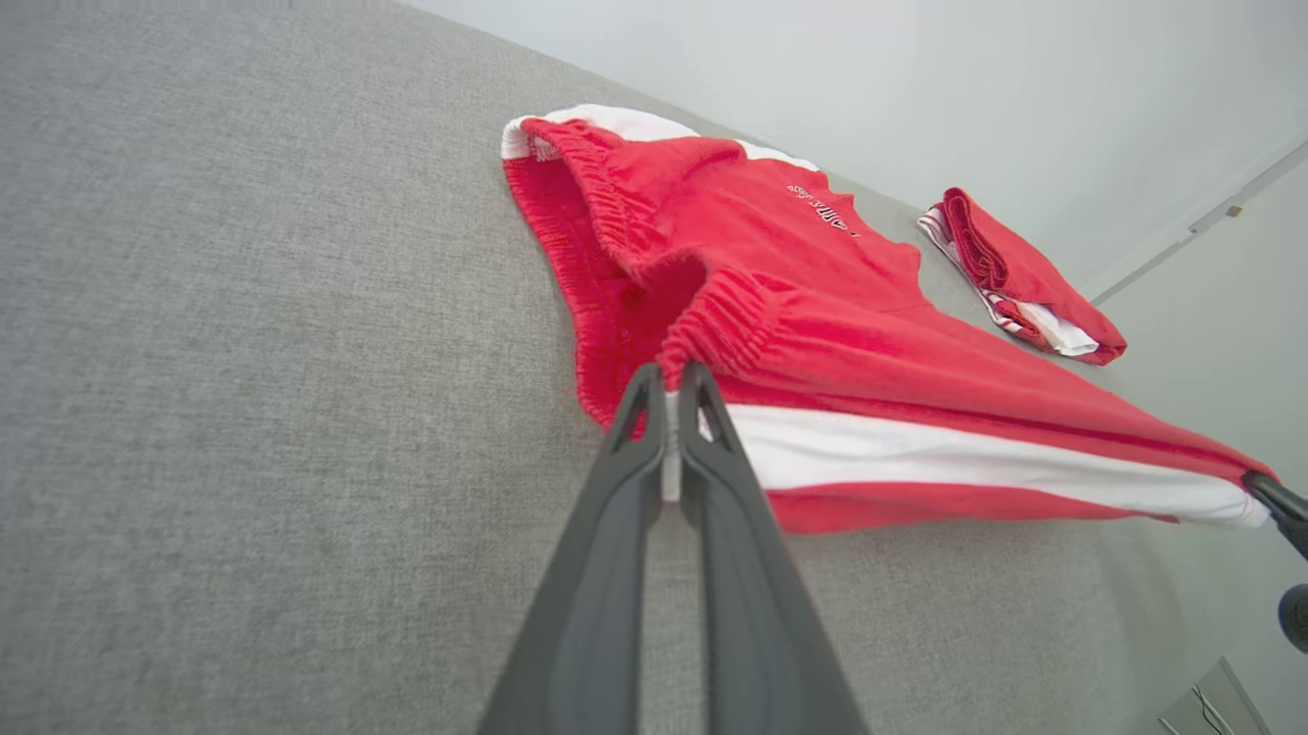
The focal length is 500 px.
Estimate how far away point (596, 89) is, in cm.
32.6
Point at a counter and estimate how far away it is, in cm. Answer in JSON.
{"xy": [257, 408], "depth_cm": 11.9}
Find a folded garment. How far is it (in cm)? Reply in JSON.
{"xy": [1022, 281], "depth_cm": 37.5}
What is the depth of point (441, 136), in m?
0.211
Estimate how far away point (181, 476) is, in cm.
10.4
